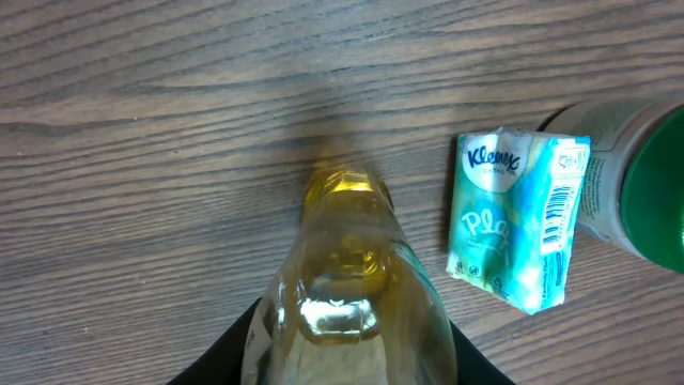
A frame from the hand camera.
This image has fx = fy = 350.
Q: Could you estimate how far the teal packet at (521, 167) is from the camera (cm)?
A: ~14.2 cm
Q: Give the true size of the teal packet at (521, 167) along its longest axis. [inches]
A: ~2.9 in
